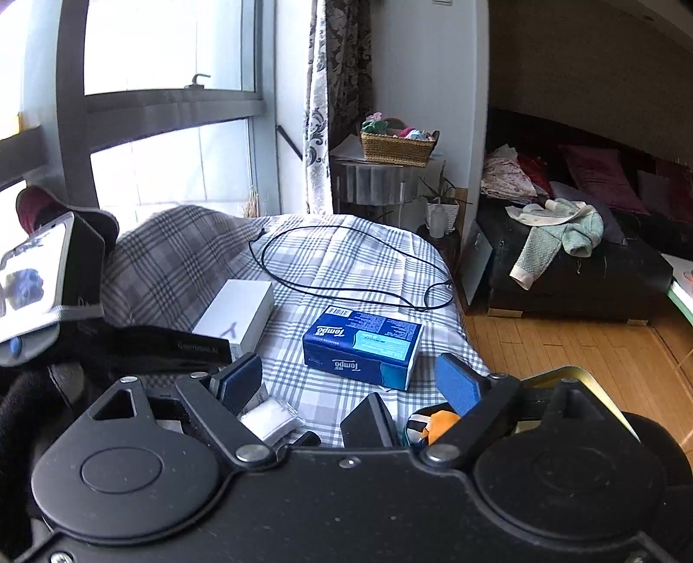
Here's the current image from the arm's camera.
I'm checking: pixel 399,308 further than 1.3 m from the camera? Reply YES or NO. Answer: NO.
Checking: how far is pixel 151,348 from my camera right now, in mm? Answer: Around 148 mm.
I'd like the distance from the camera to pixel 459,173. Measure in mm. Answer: Around 1255 mm.
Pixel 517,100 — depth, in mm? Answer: Around 1863 mm.
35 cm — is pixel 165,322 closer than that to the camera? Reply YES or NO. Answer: NO.
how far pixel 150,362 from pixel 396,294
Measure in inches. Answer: Around 21 in.
